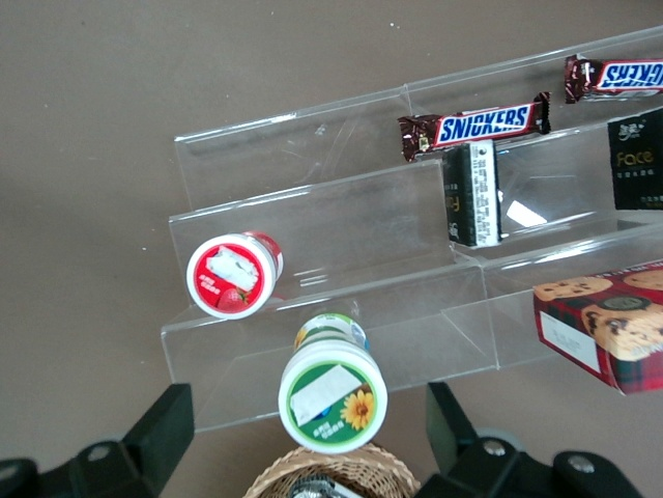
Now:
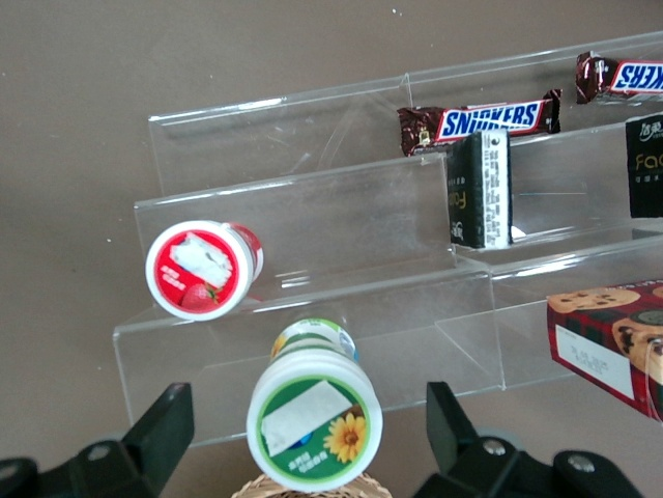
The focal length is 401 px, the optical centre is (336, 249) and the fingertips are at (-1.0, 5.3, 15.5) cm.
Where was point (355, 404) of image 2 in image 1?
[364, 382]
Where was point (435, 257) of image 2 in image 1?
[437, 253]
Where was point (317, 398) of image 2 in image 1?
[334, 379]
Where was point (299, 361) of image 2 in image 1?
[318, 350]
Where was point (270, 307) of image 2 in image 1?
[292, 305]
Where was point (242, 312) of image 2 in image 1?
[268, 310]
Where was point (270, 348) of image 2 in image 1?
[293, 339]
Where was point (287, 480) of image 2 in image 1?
[312, 445]
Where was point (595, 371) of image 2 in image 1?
[571, 350]
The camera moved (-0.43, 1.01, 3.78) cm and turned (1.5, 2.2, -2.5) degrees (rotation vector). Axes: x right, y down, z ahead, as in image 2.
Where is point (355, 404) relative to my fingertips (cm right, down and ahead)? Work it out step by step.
Same point in image 1: (364, 382)
Lens distortion: small
Corrected for the turn = (364, 382) rotated by (-1.5, -2.2, 2.5) degrees = (343, 394)
Parallax in x = 343 - 355 = -12 px
Pixels from centre = 343 - 336 = 7 px
Depth = (focal length * move right - pixels from centre * move ahead) / parallax = (401 * (-0.43) - 7 * 3.78) / (-12) = (-172.43 - 26.46) / (-12) = -198.89 / (-12) = 16.6 cm
Right of the camera = (x - centre x) * depth / focal length = (355 - 336) * 16.6 / 401 = 0.8 cm
Down from the camera = (y - centre y) * depth / focal length = (404 - 249) * 16.6 / 401 = 6.4 cm
From the fingertips = (right, down, depth) - fingertips = (0.8, 6.4, 16.6) - (-1.0, 5.3, 15.5) = (1.8, 1.1, 1.1) cm
Between the fingers? maybe
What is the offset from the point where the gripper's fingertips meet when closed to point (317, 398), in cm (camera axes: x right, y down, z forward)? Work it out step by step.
Same point in image 1: (334, 379)
Lens distortion: small
Corrected for the turn = (334, 379) rotated by (-1.5, -2.2, 2.5) degrees = (313, 390)
Parallax in y = 390 - 398 = -8 px, too small to triangulate
Depth ~ 15.7 cm
Right of the camera = (x - centre x) * depth / focal length = (317 - 336) * 15.7 / 401 = -0.7 cm
Down from the camera = (y - centre y) * depth / focal length = (398 - 249) * 15.7 / 401 = 5.8 cm
From the fingertips = (right, down, depth) - fingertips = (-0.7, 5.8, 15.7) - (-1.0, 5.3, 15.5) = (0.3, 0.5, 0.2) cm
Between the fingers? yes
